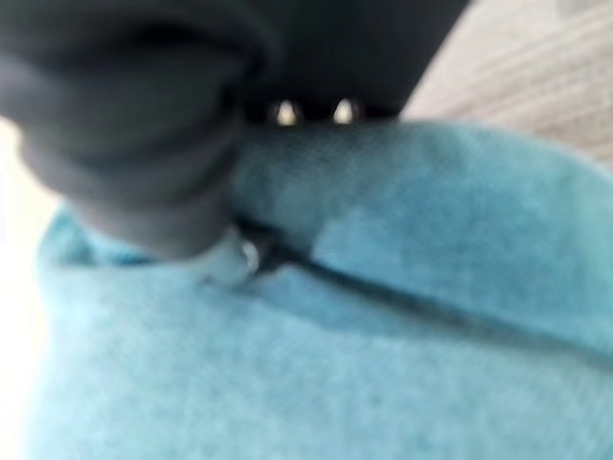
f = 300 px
| pixel x=492, y=119 camera distance | 13.1 in |
| camera depth of pixel x=62, y=52 | 3.5 in |
| pixel x=66, y=33 depth estimate | 3.3 in |
| pixel x=462, y=39 depth from viewpoint | 14.1 in |
| pixel x=59, y=19 depth | 3.2 in |
| depth reading for pixel x=113, y=58 | 3.8 in |
| pixel x=68, y=29 depth from viewpoint | 3.3 in |
